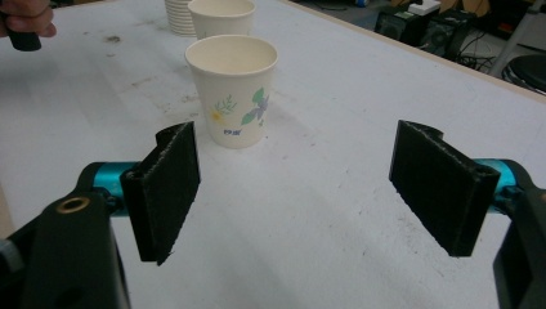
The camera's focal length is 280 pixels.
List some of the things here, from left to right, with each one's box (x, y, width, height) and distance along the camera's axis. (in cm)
white paper cup: [185, 35, 92, 113], 19.8 cm
white paper cup: [188, 0, 67, 40], 28.1 cm

